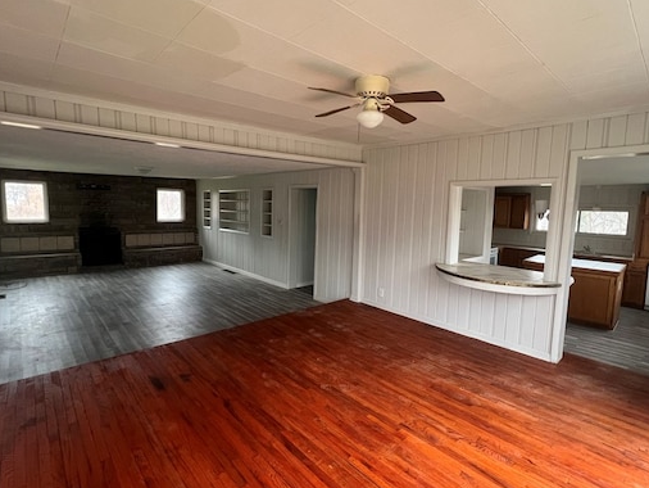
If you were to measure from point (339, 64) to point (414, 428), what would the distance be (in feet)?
8.26

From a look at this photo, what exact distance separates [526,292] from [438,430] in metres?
1.82

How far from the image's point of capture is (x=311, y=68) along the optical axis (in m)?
2.13

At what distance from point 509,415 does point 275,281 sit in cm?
553

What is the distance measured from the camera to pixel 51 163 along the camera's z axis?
6770 millimetres

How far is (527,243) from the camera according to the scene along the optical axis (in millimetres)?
7177

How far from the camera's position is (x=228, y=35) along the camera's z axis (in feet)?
5.74

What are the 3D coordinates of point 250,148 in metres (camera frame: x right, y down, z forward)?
(-0.87, -1.15, 4.00)

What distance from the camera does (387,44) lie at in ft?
5.83

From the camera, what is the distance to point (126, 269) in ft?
28.9

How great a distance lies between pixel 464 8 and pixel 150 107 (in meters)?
2.87

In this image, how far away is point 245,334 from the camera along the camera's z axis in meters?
4.08

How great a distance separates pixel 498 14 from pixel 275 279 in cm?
653

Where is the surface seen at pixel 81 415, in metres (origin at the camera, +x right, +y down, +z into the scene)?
(-1.76, 1.24, 2.55)

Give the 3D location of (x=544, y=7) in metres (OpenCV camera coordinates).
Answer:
(0.96, -1.03, 1.39)

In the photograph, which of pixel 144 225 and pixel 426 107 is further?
pixel 144 225

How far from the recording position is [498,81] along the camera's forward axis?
7.44 feet

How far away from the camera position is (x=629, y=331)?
447 centimetres

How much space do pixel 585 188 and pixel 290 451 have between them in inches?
293

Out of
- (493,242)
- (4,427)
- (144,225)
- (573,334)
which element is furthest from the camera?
(144,225)

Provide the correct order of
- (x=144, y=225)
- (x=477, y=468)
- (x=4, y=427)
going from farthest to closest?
(x=144, y=225), (x=4, y=427), (x=477, y=468)

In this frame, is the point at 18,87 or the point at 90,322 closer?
the point at 18,87

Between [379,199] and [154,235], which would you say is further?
[154,235]
